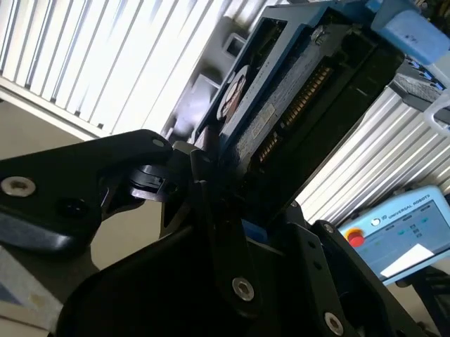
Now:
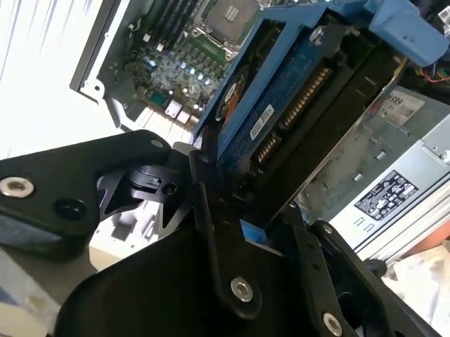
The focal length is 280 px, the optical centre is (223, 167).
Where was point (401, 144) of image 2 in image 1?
out of view
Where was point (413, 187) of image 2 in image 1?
out of view
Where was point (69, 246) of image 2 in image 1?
on the gripper
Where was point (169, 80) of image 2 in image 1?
out of view
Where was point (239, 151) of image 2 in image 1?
moved
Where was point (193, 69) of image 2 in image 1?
out of view
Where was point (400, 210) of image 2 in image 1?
out of view
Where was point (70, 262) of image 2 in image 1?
on the gripper
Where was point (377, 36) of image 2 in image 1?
on the gripper
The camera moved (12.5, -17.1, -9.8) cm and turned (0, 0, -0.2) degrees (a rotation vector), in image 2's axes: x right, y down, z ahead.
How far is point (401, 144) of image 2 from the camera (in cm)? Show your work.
Match in image 1: out of view, so can't triangulate
Depth: about 33.0 cm
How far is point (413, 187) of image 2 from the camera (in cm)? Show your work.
Match in image 1: out of view, so can't triangulate
Depth: about 34.4 cm
